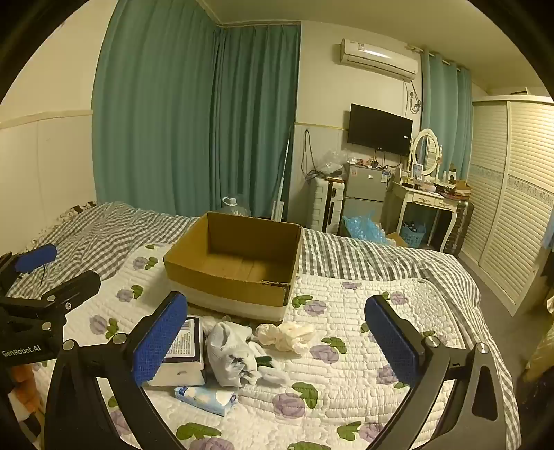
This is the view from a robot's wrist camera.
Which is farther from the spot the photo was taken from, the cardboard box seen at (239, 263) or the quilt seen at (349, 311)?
the cardboard box
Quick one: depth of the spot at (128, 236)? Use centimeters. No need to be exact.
53 cm
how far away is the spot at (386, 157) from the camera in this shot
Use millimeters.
1950 mm
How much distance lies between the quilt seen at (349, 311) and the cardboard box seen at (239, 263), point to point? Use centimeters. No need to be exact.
26 cm
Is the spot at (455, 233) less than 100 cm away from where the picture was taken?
no
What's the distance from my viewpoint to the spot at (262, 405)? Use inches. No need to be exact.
9 in
